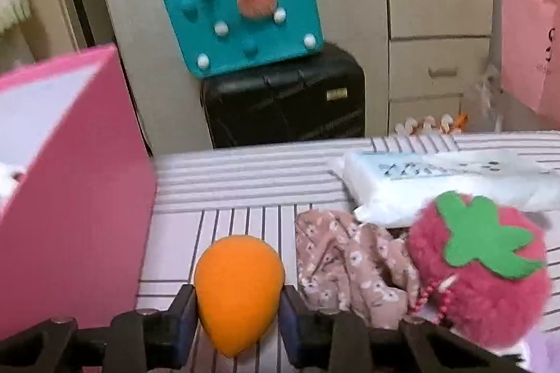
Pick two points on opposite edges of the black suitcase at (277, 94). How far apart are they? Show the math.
Physical span: about 35.7 cm
Edges: (200, 101), (365, 87)
Span in pixels = sqrt((365 - 200)^2 + (101 - 87)^2) = 166 px
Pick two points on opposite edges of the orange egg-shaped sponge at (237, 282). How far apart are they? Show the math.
Physical span: about 5.0 cm
Edges: (220, 355), (249, 235)
Span in pixels = sqrt((249 - 220)^2 + (355 - 235)^2) = 123 px
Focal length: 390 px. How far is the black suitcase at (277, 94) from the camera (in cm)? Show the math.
Distance = focal length * physical span / span in pixels = 390 * 35.7 / 166 = 83.9 cm
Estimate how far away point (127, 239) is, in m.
0.210
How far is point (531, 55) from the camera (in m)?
0.636
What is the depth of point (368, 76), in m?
0.994
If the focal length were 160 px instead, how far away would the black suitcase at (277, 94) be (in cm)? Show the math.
Distance = focal length * physical span / span in pixels = 160 * 35.7 / 166 = 34.4 cm
